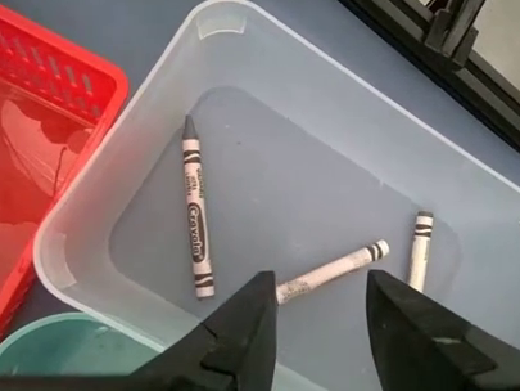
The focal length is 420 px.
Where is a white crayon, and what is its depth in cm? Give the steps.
Pixel: (191, 156)
Edges: (187, 117), (205, 298)
Size in pixels = √((205 − 187)² + (298 − 117)²) = 182 px
Physical size ≈ 8.8 cm
Depth = focal length × physical size ÷ size in pixels = 420 × 8.8 ÷ 182 = 20.3 cm
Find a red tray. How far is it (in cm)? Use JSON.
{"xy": [0, 99], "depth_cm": 19.4}
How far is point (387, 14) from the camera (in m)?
0.218
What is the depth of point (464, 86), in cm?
22.4
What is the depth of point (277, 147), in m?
0.217
